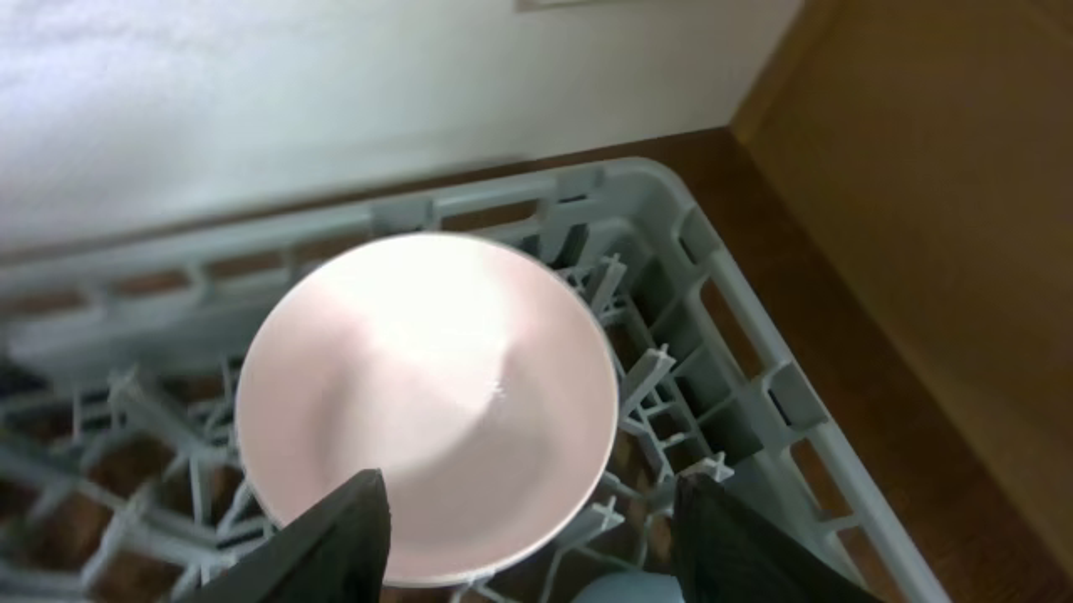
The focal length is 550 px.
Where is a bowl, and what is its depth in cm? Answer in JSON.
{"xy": [430, 369], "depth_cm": 22.0}
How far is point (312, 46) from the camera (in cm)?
28.9
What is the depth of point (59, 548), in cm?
23.8
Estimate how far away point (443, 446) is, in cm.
20.8
